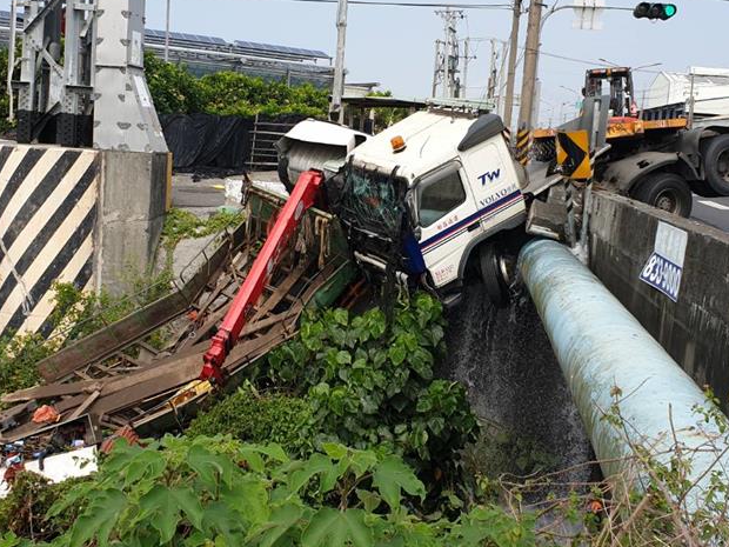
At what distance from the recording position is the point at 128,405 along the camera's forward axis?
8.77 metres

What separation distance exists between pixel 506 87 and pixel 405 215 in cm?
2826

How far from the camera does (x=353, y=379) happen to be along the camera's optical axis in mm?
8240

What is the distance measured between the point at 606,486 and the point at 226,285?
7.69m

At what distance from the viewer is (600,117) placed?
1070 cm

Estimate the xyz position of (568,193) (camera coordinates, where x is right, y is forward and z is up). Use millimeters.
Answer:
(2456, 10468, 962)

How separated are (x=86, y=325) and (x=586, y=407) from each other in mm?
6882

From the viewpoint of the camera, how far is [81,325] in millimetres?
10303

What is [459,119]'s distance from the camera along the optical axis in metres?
10.4

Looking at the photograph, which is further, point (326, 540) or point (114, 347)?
point (114, 347)

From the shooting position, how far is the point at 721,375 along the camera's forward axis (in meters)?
6.04

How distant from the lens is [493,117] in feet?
32.0

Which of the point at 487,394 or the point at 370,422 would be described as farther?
the point at 487,394

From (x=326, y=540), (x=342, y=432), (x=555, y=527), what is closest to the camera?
(x=326, y=540)

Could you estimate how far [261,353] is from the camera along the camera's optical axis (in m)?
9.09

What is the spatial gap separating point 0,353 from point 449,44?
45021 millimetres

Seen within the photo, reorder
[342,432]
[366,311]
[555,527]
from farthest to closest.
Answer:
[366,311]
[342,432]
[555,527]

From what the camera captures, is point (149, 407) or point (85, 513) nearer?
point (85, 513)

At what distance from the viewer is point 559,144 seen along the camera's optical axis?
10644mm

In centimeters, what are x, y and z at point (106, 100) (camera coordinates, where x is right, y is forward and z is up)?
(-317, 1087, 213)

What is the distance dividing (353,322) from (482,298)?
96.4 inches

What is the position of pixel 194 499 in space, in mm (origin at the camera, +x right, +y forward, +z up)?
(-518, 2788, -688)

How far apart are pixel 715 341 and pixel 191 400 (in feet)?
15.9
